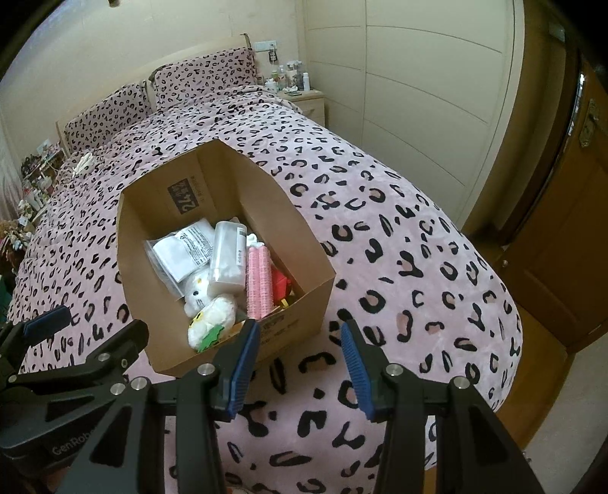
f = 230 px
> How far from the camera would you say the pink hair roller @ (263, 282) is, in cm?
About 24.2 centimetres.
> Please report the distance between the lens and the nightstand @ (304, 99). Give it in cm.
About 135.6 centimetres.
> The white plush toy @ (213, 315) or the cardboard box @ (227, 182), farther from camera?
The cardboard box.
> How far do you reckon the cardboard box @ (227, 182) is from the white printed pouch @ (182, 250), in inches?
About 4.4 inches.
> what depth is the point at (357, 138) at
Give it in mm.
About 1309 millimetres.
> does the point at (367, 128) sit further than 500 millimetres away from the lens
Yes.
